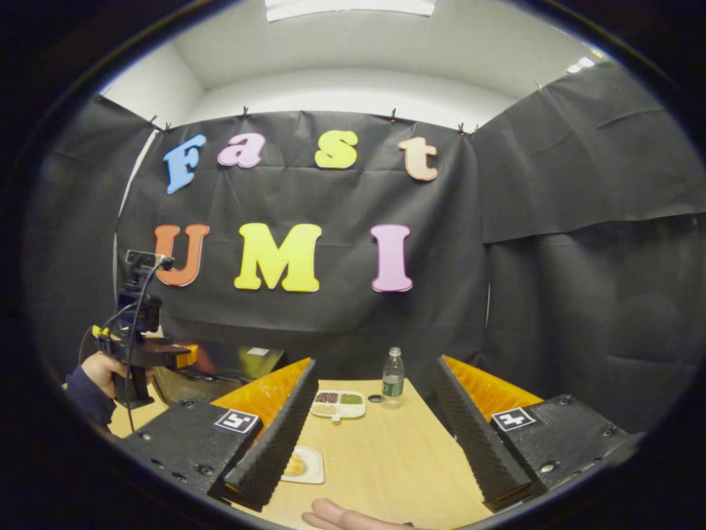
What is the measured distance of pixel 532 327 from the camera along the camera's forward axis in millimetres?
611

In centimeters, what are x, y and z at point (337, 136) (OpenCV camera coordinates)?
(-9.0, -72.7, 102.6)

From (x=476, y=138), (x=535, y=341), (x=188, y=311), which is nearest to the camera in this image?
(x=535, y=341)

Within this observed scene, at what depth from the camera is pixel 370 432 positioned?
0.450 meters

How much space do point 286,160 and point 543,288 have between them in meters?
1.211

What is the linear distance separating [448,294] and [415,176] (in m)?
0.633

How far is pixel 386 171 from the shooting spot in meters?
1.022

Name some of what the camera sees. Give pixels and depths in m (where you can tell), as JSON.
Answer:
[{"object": "bun plate", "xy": [301, 466]}, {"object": "oven", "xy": [232, 366], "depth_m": 0.448}]

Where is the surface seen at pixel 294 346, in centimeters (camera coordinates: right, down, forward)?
(-23.7, 36.2, 87.1)

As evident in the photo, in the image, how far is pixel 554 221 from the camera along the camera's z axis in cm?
55.8

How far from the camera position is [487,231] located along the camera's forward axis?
3.037ft

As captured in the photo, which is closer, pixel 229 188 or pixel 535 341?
pixel 535 341

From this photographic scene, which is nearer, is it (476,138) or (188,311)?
(188,311)

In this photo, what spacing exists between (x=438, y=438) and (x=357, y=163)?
1208 millimetres

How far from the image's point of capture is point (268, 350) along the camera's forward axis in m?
0.590

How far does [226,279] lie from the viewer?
898mm

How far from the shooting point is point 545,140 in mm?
539

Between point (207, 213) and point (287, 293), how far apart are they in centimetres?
55.6
